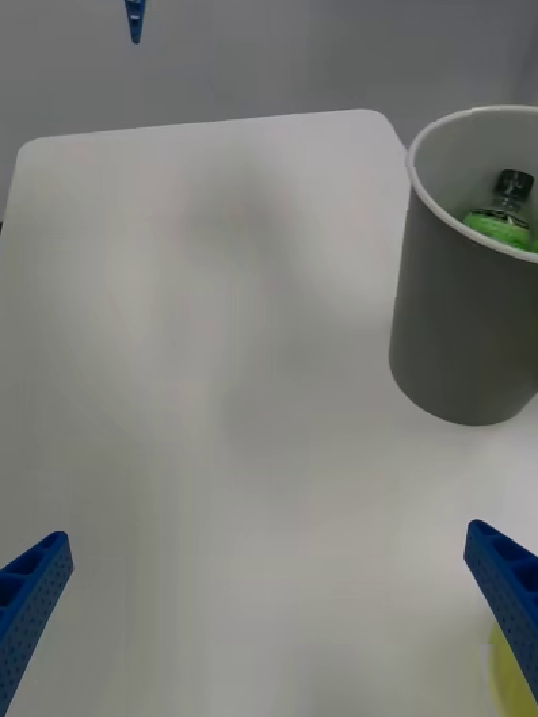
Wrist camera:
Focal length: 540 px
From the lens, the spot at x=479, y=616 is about 414 mm away.
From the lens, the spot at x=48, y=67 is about 1549 mm away.
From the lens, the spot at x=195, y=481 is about 489 mm away.
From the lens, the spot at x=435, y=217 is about 377 mm away.
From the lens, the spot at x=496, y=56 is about 1786 mm away.
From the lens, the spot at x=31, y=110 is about 1630 mm away.
